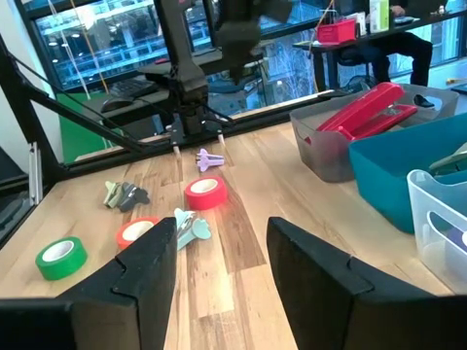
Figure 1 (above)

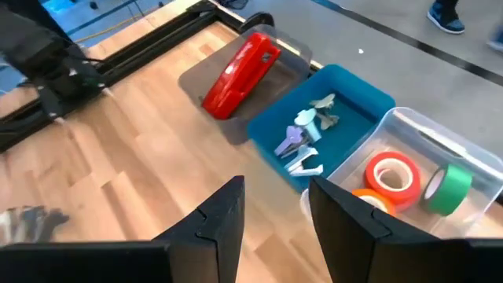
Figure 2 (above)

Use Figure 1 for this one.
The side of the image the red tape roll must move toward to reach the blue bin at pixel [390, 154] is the right.
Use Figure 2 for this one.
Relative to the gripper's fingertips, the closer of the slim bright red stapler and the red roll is the red roll.
